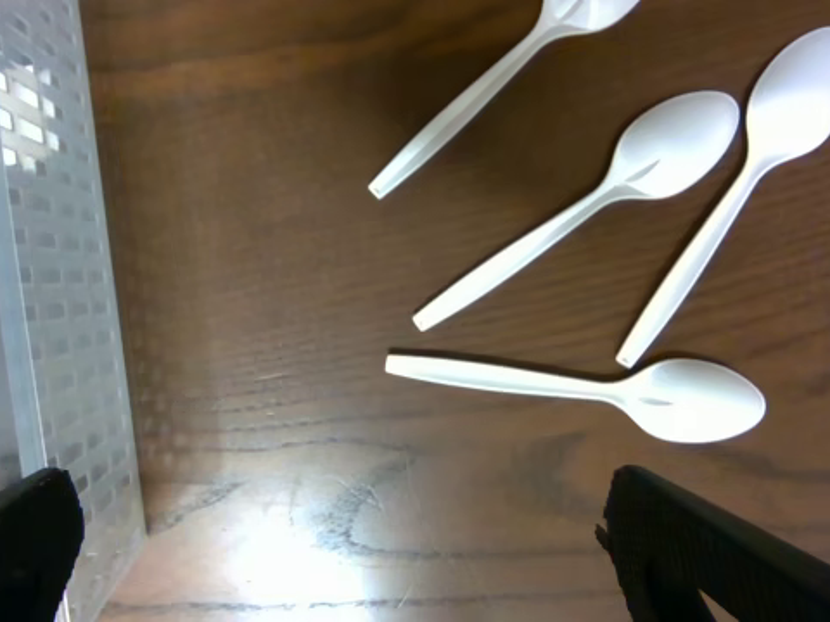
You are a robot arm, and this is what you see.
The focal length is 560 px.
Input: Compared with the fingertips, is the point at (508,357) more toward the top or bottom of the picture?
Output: The point at (508,357) is closer to the top edge than the fingertips.
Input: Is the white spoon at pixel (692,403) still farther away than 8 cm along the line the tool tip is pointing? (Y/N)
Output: Y
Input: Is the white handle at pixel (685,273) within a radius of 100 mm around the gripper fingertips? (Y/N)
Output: N
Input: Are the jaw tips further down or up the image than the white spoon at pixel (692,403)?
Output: In the image, the jaw tips appear further down.
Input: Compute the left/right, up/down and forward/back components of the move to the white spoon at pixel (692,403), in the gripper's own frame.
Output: It's 15.8 cm right, 6.9 cm down and 13.6 cm forward in the gripper's frame.
